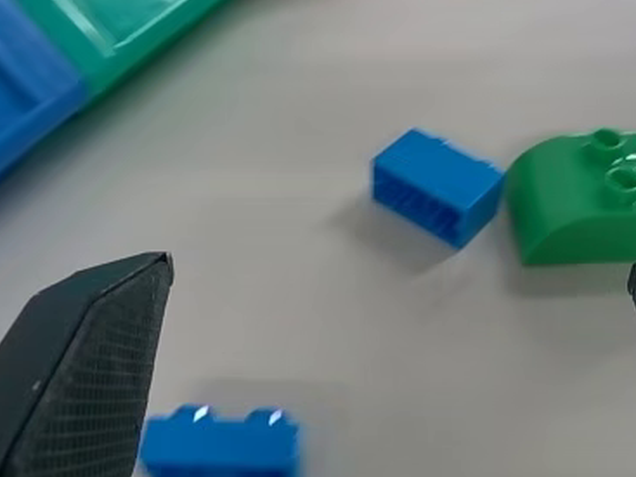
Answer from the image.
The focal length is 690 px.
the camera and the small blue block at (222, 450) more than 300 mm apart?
no
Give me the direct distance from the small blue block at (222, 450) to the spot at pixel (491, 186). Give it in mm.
about 96 mm
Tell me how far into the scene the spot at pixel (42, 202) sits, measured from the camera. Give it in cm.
about 21.1 cm
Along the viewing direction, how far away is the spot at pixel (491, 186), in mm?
about 180 mm
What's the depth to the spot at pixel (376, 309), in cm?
about 16.9 cm
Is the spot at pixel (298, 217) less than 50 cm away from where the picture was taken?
yes
